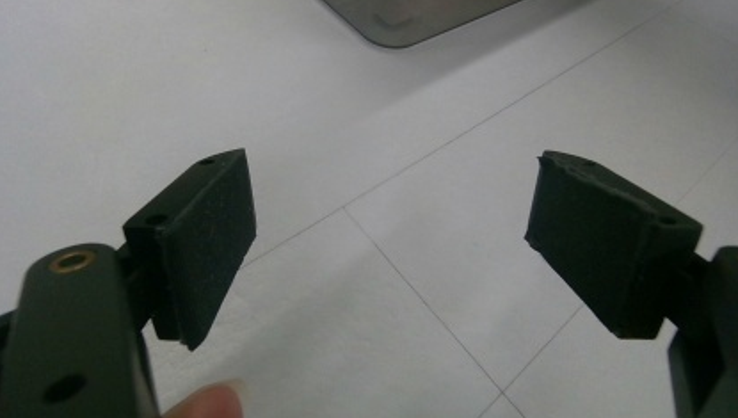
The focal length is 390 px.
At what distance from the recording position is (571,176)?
0.09m

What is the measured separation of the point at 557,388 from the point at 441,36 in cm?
20.1

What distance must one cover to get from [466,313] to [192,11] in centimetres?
22.7

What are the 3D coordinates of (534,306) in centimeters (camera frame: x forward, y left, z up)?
(15.4, -6.6, -3.9)

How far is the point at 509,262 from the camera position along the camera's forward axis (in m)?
0.16

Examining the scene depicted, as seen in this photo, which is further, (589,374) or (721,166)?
(721,166)

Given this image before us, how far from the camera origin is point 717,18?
0.29 meters

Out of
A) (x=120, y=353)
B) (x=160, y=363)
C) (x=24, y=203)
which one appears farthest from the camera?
(x=24, y=203)

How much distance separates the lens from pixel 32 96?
181 millimetres

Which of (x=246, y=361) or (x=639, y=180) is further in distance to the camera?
(x=639, y=180)

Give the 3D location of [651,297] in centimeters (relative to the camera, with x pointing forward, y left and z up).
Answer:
(7.6, -5.6, -1.8)

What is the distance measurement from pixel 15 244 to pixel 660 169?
0.965ft

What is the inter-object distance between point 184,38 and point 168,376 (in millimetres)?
179

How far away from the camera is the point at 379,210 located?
0.17 m

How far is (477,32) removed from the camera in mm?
246

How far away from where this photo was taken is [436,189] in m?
0.18

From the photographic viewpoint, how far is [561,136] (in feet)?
0.68

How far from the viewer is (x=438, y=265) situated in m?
0.16

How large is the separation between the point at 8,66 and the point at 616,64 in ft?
1.12

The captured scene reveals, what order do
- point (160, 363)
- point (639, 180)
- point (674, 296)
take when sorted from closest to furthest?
point (674, 296)
point (160, 363)
point (639, 180)

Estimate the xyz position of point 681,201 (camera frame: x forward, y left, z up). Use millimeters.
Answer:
(191, -156, 4)

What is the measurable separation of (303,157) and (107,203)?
83 millimetres
